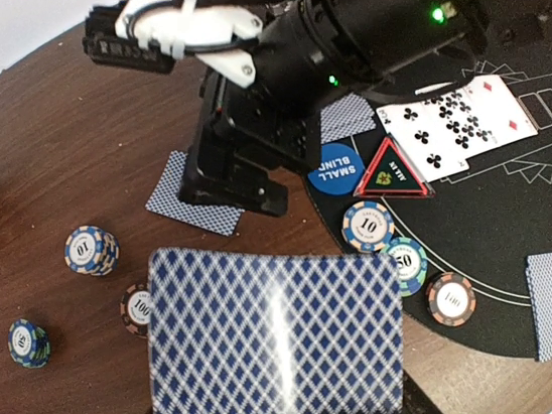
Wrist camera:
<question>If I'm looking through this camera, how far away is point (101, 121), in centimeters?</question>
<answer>Around 33.6 centimeters</answer>
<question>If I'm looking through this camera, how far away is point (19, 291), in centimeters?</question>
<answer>Around 27.2 centimeters</answer>
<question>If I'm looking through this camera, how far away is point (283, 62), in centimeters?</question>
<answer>Around 15.2 centimeters</answer>
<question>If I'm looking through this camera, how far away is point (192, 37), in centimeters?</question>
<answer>Around 14.5 centimeters</answer>
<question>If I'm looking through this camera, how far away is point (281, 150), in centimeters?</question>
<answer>Around 17.0 centimeters</answer>
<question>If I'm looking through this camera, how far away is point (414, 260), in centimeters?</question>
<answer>Around 24.3 centimeters</answer>
